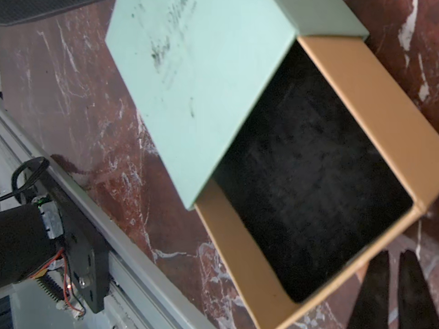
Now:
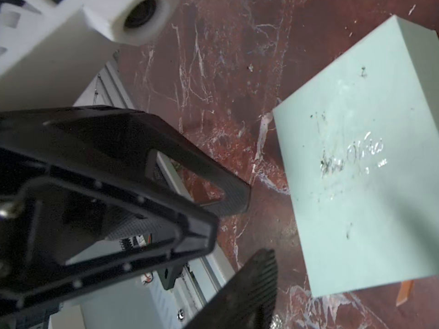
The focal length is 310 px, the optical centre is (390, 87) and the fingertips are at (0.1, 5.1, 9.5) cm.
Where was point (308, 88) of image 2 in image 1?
out of view
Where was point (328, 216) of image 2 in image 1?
[173, 108]
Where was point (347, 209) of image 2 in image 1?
[184, 85]
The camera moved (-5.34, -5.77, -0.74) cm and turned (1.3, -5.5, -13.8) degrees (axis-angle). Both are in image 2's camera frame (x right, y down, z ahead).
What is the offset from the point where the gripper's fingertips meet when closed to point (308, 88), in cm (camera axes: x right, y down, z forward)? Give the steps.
Match in image 1: out of view, so can't triangulate
Depth ≈ 15.3 cm
Right of the camera = (x - centre x) × depth / focal length = (308 - 390) × 15.3 / 310 = -4.0 cm
Down from the camera = (y - centre y) × depth / focal length = (88 - 87) × 15.3 / 310 = 0.0 cm
Offset = (right, down, depth) - fingertips = (-4.0, 0.0, 15.3) - (0.1, 5.1, 9.5) = (-4.1, -5.1, 5.8) cm
Is that point where the fingertips would close? no
